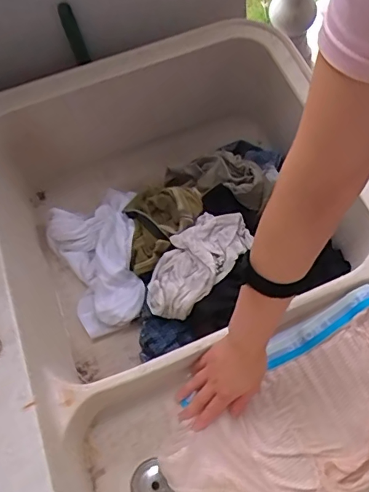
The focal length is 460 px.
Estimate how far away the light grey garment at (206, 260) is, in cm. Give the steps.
Edges: (239, 213), (148, 309)
Physical size: about 20.3 cm
Size in the image = sqrt((239 - 148)^2 + (309 - 213)^2) = 132 px
Distance from the camera = focal length * physical size / size in the image = 460 * 20.3 / 132 = 70.7 cm
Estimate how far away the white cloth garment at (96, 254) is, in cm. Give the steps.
Edges: (109, 189), (109, 334)
Physical size: about 24.0 cm
Size in the image = 334 - 189 = 145 px
Distance from the camera = focal length * physical size / size in the image = 460 * 24.0 / 145 = 76.1 cm
